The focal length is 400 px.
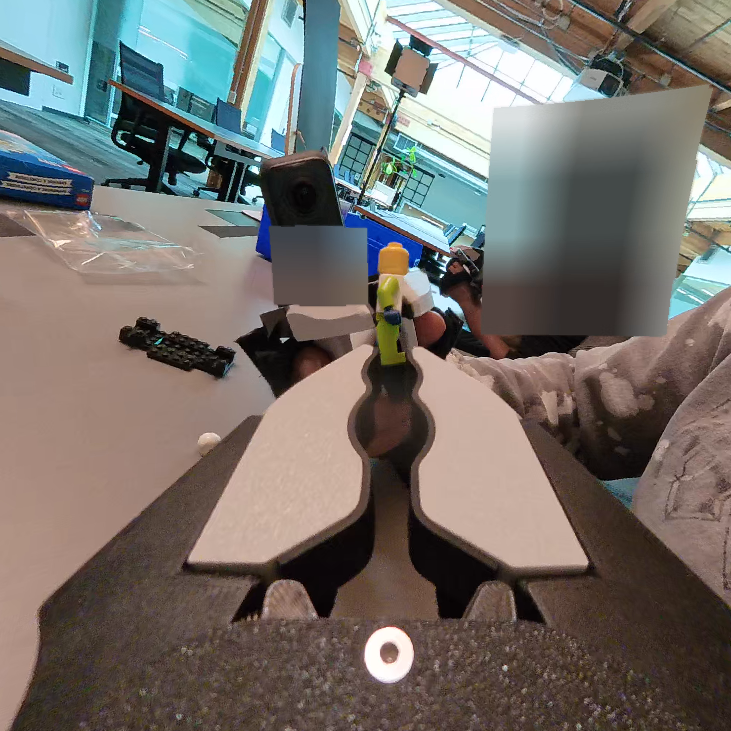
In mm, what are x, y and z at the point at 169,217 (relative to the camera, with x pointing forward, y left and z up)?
(751, 342, 260)

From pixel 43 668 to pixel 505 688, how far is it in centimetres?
5.9

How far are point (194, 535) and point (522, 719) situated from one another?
5.4cm

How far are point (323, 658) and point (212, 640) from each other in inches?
0.56

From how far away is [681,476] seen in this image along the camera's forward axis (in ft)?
0.721

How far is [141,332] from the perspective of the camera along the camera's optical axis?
1.069 feet

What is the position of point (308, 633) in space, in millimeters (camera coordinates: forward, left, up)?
(50, 7, -34)

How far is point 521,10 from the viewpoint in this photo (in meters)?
4.207

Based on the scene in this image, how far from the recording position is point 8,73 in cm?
164.1

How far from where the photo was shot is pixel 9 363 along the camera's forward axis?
0.859 ft

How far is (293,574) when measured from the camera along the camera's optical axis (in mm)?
64

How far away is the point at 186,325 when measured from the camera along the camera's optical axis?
39.8cm

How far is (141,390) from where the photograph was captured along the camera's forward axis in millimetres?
286

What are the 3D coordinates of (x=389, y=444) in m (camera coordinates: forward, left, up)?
(0.244, -0.016, -0.050)

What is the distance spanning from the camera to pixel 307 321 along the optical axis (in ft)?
0.539

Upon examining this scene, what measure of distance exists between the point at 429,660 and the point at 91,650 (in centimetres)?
4.4

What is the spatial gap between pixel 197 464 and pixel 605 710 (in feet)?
0.247
